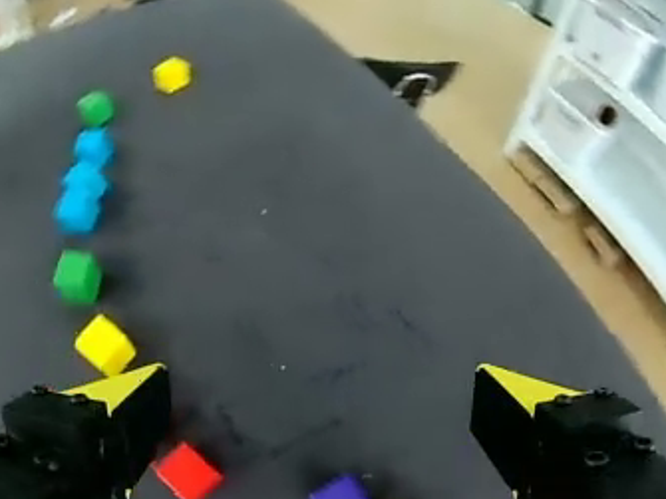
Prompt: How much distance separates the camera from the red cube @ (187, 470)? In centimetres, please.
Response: That's 22.6 cm.

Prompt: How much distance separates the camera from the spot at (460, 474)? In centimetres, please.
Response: That's 26.9 cm.

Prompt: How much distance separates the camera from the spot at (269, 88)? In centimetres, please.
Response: That's 51.2 cm.

